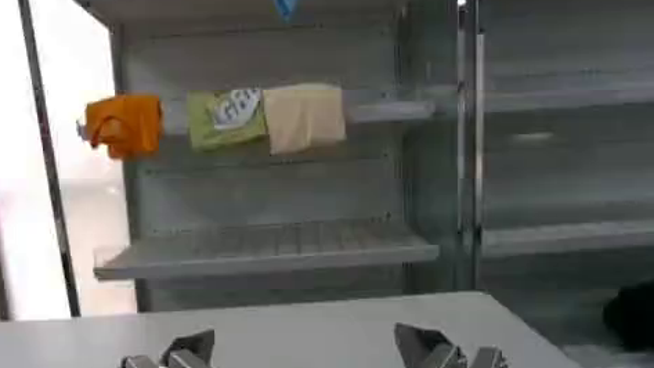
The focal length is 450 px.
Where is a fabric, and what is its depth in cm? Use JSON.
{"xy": [226, 114], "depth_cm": 109.7}
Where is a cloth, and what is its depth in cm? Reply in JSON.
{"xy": [302, 107], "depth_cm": 109.9}
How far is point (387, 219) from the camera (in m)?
1.515
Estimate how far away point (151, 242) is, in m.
1.417
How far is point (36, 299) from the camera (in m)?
1.842
